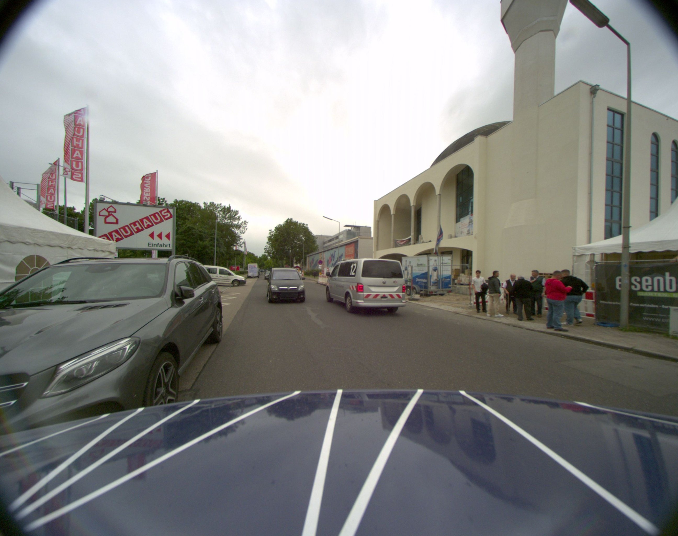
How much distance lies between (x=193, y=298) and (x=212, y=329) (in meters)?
1.00

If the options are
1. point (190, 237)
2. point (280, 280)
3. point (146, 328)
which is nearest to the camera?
point (146, 328)

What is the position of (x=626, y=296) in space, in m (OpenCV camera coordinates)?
(8.06, 0.74, 6.71)

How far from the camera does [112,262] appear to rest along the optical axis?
8.43 m

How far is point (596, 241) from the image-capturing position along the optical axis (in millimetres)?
13035

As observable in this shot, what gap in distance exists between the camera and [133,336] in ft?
7.13

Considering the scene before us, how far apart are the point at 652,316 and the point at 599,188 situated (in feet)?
34.8

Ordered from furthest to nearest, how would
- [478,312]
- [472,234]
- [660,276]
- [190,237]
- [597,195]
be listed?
1. [190,237]
2. [472,234]
3. [597,195]
4. [478,312]
5. [660,276]

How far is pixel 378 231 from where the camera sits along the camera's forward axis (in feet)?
112

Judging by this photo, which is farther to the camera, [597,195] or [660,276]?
[597,195]

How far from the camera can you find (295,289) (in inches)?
414

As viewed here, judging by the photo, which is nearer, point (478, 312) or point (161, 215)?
point (478, 312)

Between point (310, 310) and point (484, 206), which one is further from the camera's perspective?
point (484, 206)

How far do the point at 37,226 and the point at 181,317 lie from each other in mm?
6820

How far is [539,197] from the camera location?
1435 centimetres

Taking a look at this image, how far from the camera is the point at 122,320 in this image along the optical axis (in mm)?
2372

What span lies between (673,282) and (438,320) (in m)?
5.80

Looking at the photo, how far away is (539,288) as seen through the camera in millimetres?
8647

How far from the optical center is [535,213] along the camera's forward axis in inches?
565

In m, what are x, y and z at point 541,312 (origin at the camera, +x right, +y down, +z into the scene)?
(7.33, 1.53, 8.67)

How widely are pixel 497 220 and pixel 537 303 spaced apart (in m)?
10.3

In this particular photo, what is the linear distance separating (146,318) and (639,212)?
23.5 meters

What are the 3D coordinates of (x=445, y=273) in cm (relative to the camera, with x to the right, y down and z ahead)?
(628, 16, 1426)
